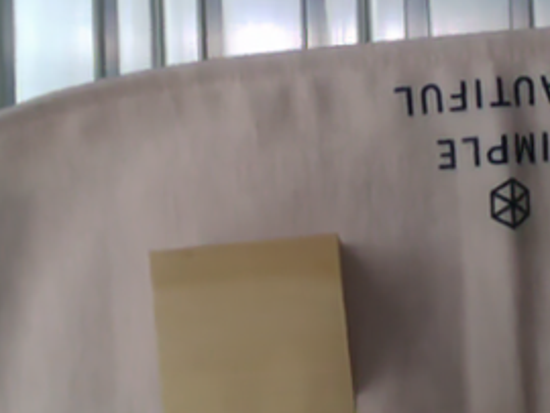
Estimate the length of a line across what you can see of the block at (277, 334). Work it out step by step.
True size ≈ 6.0 cm
Endpoints: (156, 345), (345, 328)
Size in the image = √((345 - 156)² + (345 - 328)²) = 190 px
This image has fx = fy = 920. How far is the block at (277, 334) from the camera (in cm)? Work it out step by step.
Distance = focal length × true size / size in the image = 920 × 6.0 / 190 = 29.1 cm
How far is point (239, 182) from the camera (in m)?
0.35
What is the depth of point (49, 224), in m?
0.34
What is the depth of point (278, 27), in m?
0.35
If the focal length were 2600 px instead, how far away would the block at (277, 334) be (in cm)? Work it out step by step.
Distance = focal length × true size / size in the image = 2600 × 6.0 / 190 = 82.1 cm
